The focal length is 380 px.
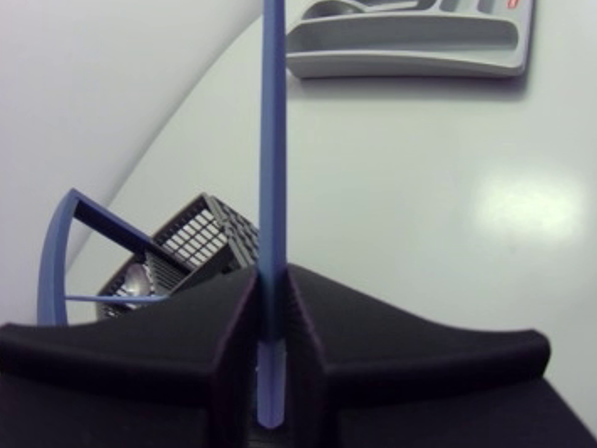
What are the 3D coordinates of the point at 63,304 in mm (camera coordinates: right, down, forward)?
(-114, 43, 159)

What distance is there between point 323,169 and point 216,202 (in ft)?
0.532

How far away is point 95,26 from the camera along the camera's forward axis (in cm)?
56.4

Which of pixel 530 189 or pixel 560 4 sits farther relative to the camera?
pixel 560 4

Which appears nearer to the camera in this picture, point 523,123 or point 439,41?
point 523,123

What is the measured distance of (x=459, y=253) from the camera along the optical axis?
0.295m

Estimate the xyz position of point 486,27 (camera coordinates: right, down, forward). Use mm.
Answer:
(227, -220, 365)

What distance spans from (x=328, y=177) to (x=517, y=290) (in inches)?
9.19

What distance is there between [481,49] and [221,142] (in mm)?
397

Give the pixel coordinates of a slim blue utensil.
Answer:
(273, 101)

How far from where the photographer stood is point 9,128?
50.1 cm

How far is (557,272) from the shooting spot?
0.790 ft

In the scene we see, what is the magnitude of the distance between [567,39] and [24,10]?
0.821 meters

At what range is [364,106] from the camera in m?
0.445

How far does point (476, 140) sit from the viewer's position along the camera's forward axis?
0.337 metres

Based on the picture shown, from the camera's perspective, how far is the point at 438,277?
0.971 feet

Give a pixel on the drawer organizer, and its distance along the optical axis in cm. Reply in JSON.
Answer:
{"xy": [412, 66], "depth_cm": 40.0}

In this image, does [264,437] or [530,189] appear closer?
[264,437]

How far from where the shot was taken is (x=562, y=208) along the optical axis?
26.0cm
